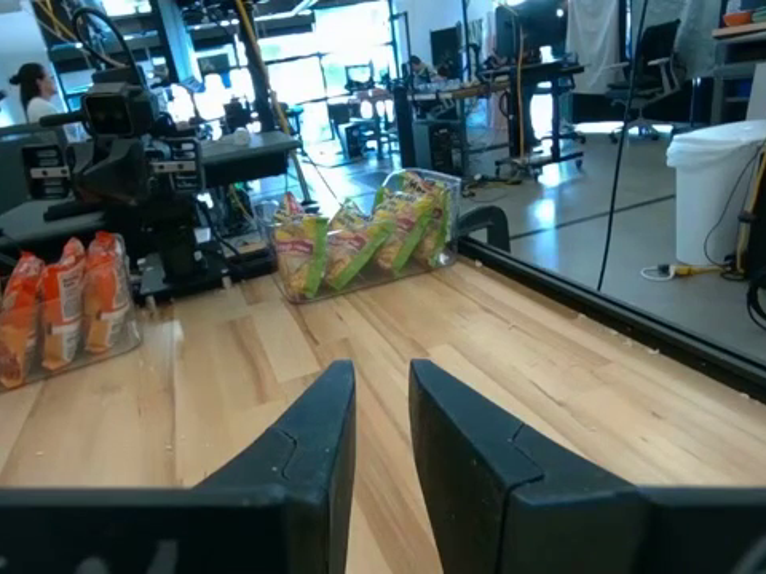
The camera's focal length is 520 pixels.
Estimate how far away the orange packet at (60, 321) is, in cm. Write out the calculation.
True size ≈ 13.7 cm
Endpoints: (57, 368), (65, 248)
Size in pixels = sqrt((65 - 57)^2 + (368 - 248)^2) = 120 px
Depth = focal length * true size / size in pixels = 520 * 13.7 / 120 = 59.4 cm
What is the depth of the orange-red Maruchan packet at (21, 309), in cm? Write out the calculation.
True size ≈ 14.7 cm
Endpoints: (6, 385), (32, 256)
Size in pixels = sqrt((32 - 6)^2 + (385 - 256)^2) = 132 px
Depth = focal length * true size / size in pixels = 520 * 14.7 / 132 = 57.9 cm
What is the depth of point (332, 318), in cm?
59.0
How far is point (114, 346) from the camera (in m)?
0.586
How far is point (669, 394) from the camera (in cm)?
37.3
